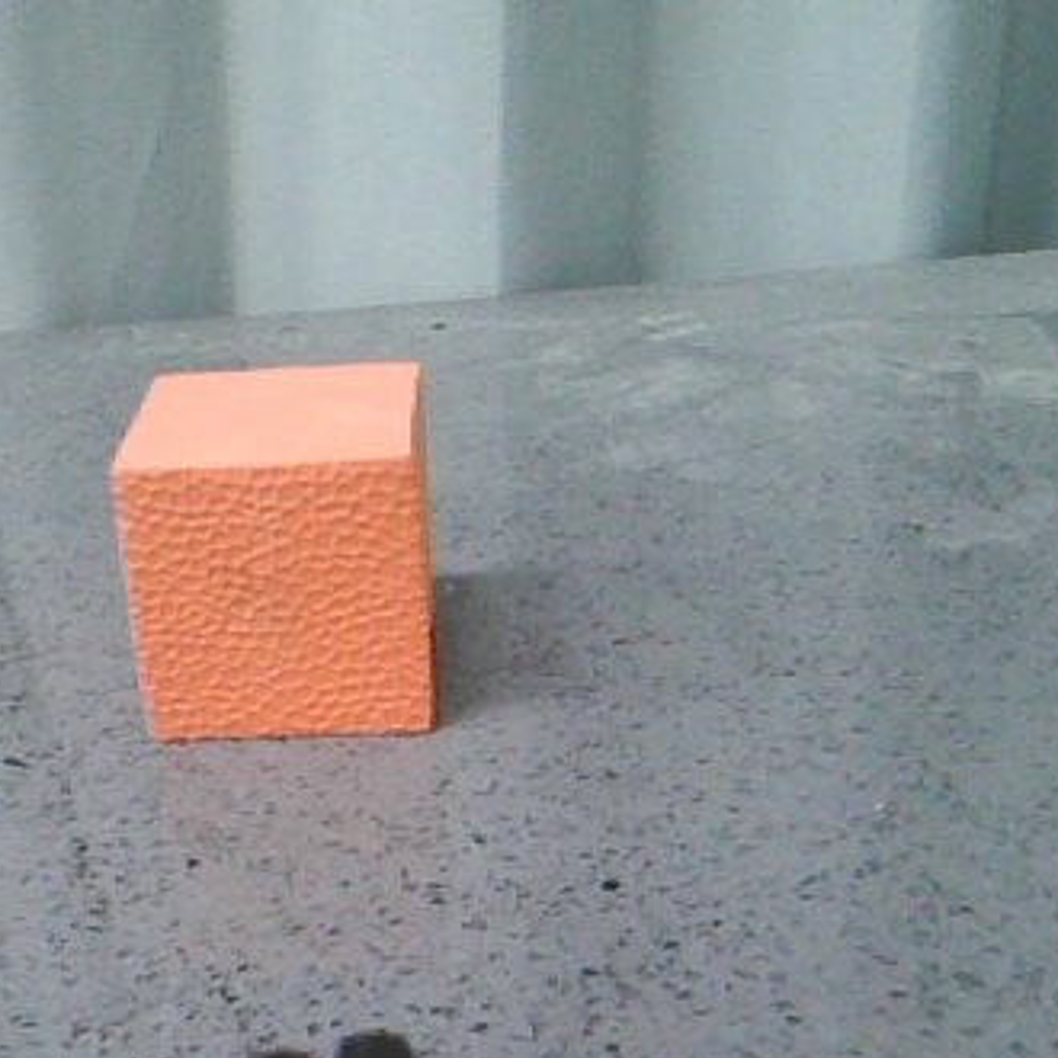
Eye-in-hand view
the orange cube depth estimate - 0.30 m
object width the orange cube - 0.06 m
